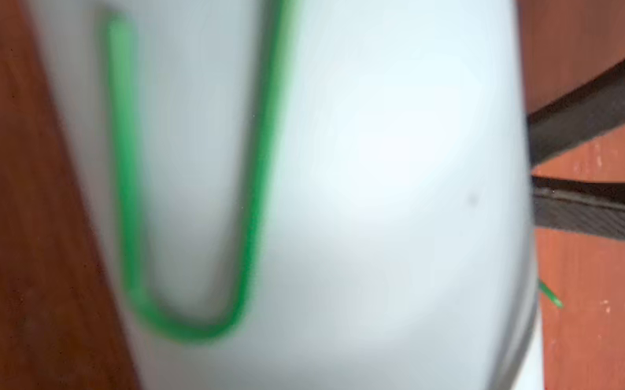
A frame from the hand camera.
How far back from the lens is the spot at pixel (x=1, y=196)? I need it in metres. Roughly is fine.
Roughly 0.08 m.
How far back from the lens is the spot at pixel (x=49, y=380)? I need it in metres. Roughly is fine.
Roughly 0.08 m.
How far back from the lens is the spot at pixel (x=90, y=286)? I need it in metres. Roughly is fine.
Roughly 0.08 m.
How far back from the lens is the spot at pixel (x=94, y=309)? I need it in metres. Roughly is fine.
Roughly 0.09 m.
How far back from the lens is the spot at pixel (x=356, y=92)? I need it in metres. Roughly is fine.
Roughly 0.06 m.
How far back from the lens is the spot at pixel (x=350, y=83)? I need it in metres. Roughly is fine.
Roughly 0.06 m.
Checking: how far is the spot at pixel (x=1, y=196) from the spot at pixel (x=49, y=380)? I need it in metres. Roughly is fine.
Roughly 0.03 m.
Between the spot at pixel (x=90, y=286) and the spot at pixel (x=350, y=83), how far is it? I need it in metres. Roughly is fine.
Roughly 0.05 m.
